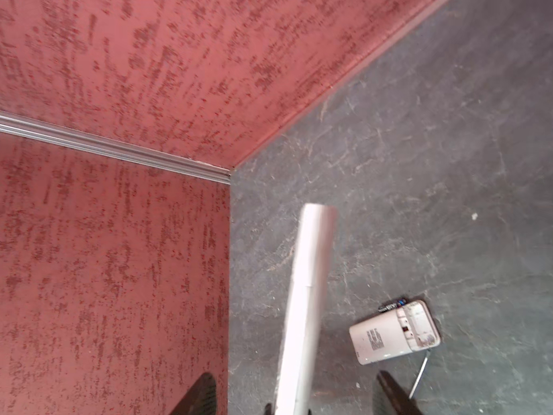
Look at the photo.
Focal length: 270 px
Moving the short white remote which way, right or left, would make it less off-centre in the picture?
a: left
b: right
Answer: a
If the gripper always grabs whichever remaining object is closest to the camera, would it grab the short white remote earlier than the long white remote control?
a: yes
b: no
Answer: b
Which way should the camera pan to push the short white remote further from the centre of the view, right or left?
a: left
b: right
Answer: a
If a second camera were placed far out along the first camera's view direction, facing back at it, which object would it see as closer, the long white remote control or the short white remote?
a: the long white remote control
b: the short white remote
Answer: b
